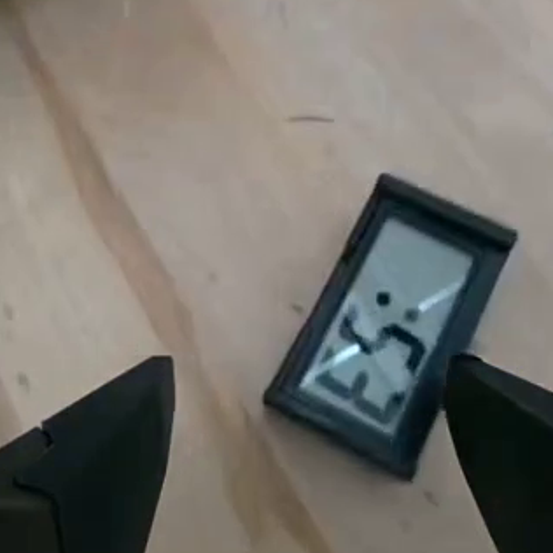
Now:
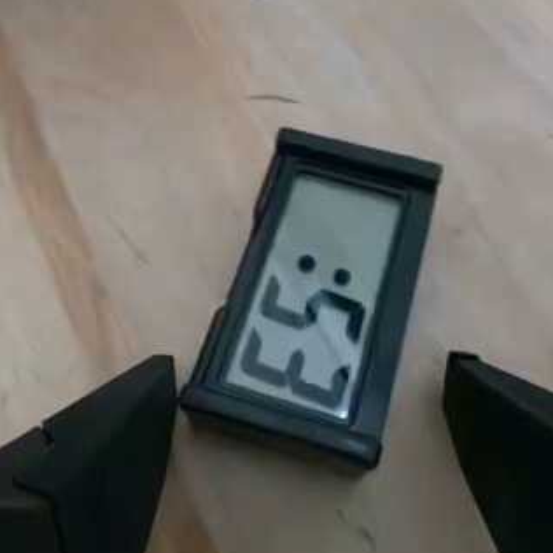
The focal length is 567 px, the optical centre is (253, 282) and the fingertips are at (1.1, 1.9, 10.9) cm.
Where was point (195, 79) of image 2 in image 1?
[234, 105]
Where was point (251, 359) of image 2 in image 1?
[325, 372]
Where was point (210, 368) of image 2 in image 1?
[290, 375]
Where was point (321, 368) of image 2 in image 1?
[379, 390]
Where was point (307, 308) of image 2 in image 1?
[377, 337]
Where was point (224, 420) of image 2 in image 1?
[299, 419]
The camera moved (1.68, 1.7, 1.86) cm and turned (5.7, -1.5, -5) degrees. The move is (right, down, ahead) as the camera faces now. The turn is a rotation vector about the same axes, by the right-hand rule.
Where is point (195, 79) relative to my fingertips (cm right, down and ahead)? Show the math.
Same point in image 1: (234, 105)
Lens distortion: small
With the camera's turn undone = (234, 105) rotated by (-5.7, 1.5, 5) degrees = (262, 165)
Parallax in y = 165 - 79 = 86 px
Pixels from centre = 165 - 282 = -117 px
Depth = (focal length * move down - pixels from centre * move ahead) / parallax = (567 * 1.7 - (-117) * 1.86) / 86 = (963.9 - (-217.62)) / 86 = 1181.52 / 86 = 13.7 cm
Right of the camera = (x - centre x) * depth / focal length = (195 - 253) * 13.7 / 567 = -1.4 cm
Down from the camera = (y - centre y) * depth / focal length = (79 - 282) * 13.7 / 567 = -4.9 cm
Offset = (right, down, depth) - fingertips = (-1.4, -4.9, 13.7) - (1.1, 1.9, 10.9) = (-2.5, -6.8, 2.8) cm
If I closed now, would that point be between the fingertips? no
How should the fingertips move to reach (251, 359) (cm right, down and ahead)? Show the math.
Same point in image 1: (325, 372)
Lens distortion: small
With the camera's turn undone = (325, 372) rotated by (-5.7, 1.5, 5) degrees = (331, 438)
Parallax in x = 331 - 251 = 80 px
Pixels from centre = 331 - 253 = 78 px
Depth = (focal length * move right - pixels from centre * move ahead) / parallax = (567 * 1.68 - 78 * 1.86) / 80 = (952.56 - 145.08) / 80 = 807.48 / 80 = 10.1 cm
Right of the camera = (x - centre x) * depth / focal length = (251 - 253) * 10.1 / 567 = 0.0 cm
Down from the camera = (y - centre y) * depth / focal length = (359 - 282) * 10.1 / 567 = 1.4 cm
Offset = (right, down, depth) - fingertips = (0.0, 1.4, 10.1) - (1.1, 1.9, 10.9) = (-1.1, -0.5, -0.8) cm
If I closed now, would that point be between the fingertips? yes
